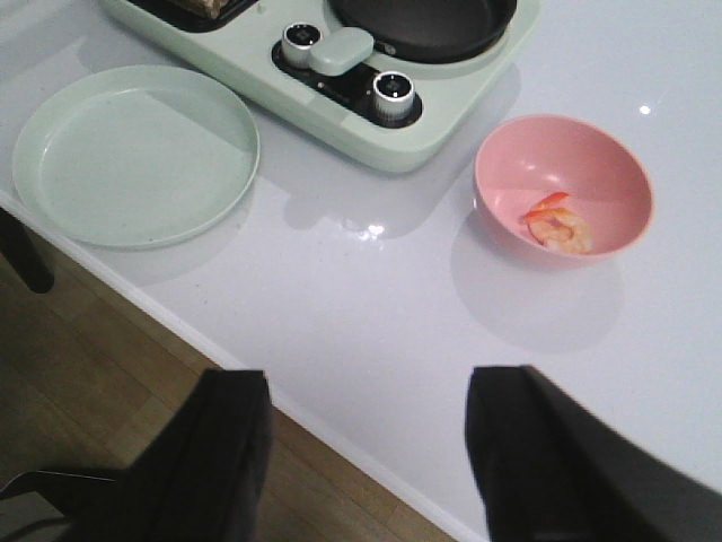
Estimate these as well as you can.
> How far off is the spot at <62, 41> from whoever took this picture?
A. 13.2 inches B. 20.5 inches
B. 20.5 inches
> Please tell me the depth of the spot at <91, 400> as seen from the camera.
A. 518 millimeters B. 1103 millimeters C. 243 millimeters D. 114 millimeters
B. 1103 millimeters
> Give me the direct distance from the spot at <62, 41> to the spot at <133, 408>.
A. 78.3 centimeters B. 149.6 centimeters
A. 78.3 centimeters
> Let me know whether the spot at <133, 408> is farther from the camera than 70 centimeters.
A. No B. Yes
B. Yes
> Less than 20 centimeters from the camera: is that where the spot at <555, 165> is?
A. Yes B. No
B. No
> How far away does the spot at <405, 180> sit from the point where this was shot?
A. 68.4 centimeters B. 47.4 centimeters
B. 47.4 centimeters
